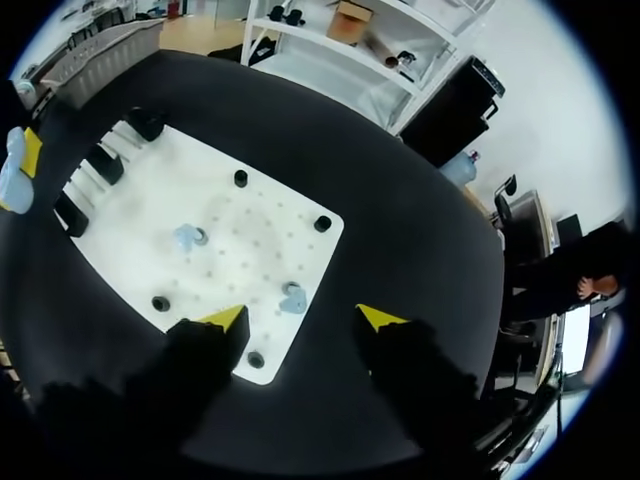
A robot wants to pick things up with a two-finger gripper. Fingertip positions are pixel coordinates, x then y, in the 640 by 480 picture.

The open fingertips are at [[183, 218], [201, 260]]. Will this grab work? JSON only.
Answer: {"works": true}

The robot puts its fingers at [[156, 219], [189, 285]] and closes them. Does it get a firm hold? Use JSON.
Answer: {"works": false, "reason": "misses"}

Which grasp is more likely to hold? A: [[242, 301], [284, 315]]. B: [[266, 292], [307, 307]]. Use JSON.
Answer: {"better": "B", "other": "finger_hits_object"}

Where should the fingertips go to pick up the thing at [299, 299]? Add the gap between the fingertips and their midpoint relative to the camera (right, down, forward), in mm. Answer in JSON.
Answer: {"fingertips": [[283, 274], [290, 326]], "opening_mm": 41, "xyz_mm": [-16, 50, 153]}

